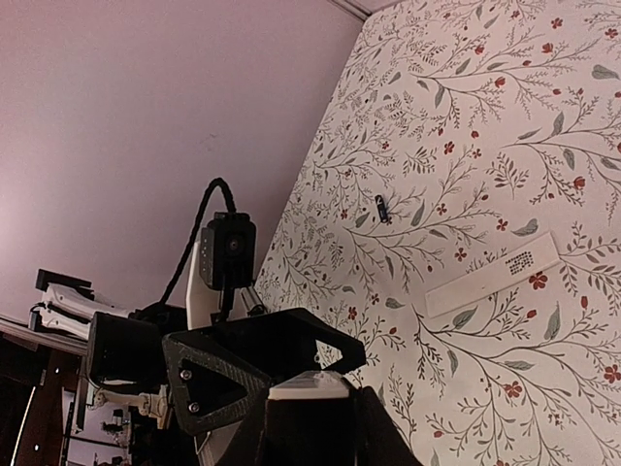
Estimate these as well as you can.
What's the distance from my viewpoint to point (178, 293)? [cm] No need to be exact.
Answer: About 74 cm from the camera.
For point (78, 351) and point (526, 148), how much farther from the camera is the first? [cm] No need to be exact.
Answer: My estimate is 37 cm.
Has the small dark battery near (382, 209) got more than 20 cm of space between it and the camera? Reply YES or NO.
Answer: YES
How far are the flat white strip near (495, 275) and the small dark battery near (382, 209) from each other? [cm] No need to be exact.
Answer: It comes to 19 cm.
